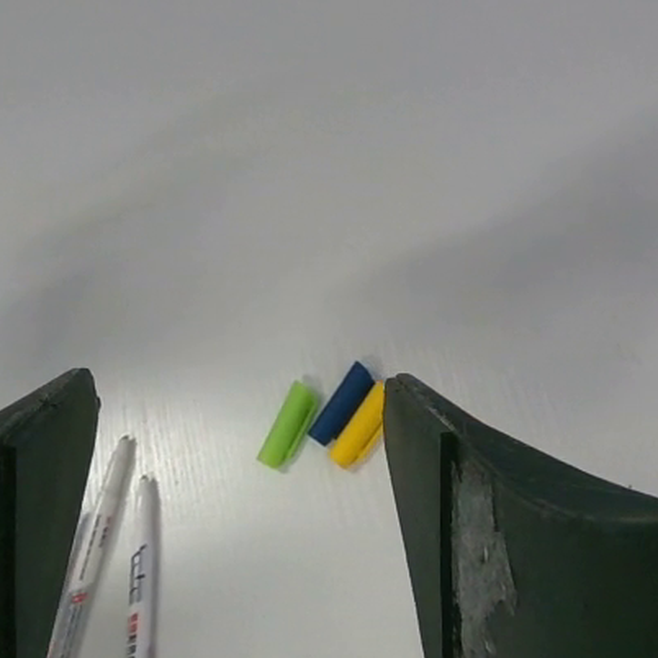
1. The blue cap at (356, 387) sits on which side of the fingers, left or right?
Right.
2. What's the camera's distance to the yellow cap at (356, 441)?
~0.290 meters.
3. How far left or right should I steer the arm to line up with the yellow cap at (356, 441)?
Right by 0.044 meters.
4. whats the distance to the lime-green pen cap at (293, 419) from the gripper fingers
~0.158 meters.
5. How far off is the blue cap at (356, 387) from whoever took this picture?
~0.298 meters.
